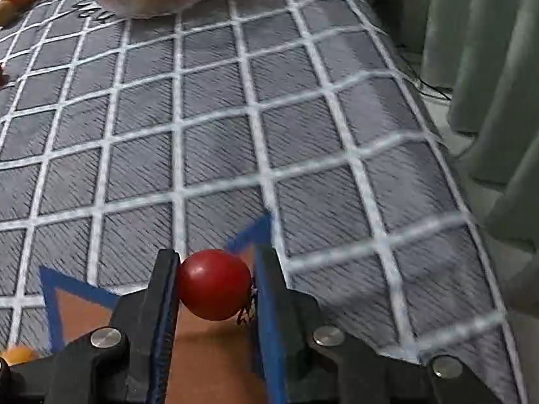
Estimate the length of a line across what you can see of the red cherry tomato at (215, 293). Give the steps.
True span ~ 2.4 cm
Edges: (215, 248), (215, 322)
Span in the image = 322 - 248 = 74 px
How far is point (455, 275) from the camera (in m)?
0.121
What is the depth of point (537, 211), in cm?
50.7
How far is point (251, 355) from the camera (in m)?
0.126
